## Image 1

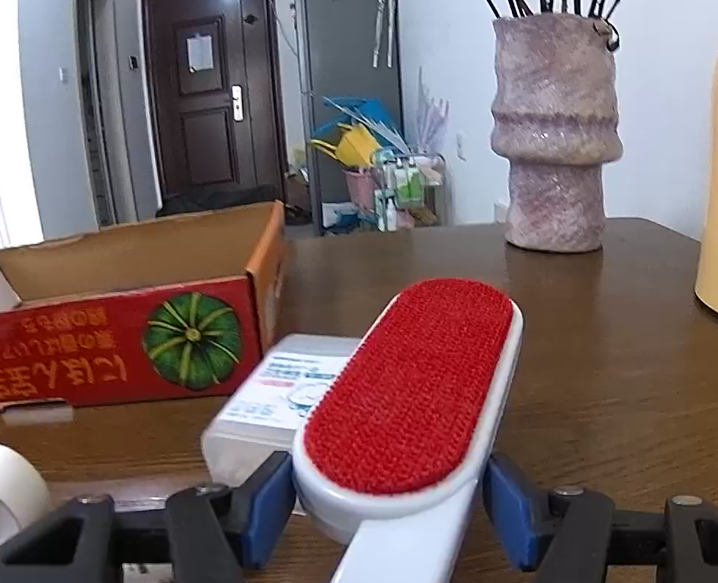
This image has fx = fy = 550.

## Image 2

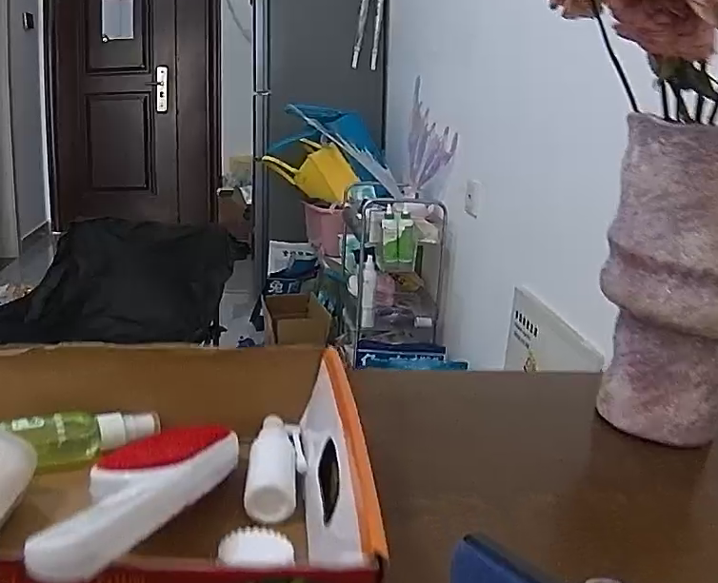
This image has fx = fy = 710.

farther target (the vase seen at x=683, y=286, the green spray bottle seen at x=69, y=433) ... vase
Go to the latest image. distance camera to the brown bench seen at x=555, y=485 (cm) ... 44
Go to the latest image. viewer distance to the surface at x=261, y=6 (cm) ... 277
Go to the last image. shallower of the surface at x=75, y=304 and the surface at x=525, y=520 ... surface at x=525, y=520
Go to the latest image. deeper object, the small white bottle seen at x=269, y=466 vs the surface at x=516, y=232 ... surface at x=516, y=232
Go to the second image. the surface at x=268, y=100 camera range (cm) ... 288
